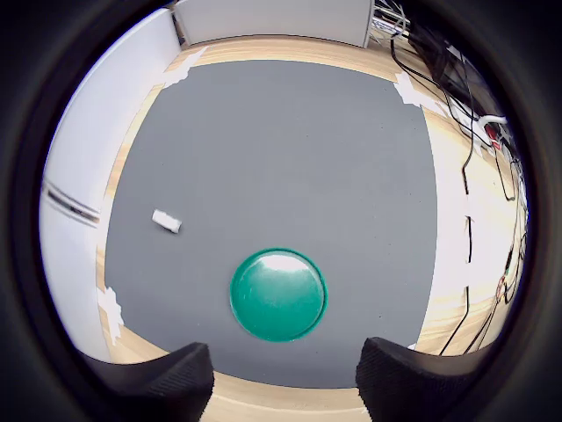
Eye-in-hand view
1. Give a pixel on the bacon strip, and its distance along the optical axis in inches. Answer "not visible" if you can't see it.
not visible
2. Give a pixel on the lid, and its distance along the optical axis in inches. Answer "not visible" if you can't see it.
(278, 294), 8.3 inches
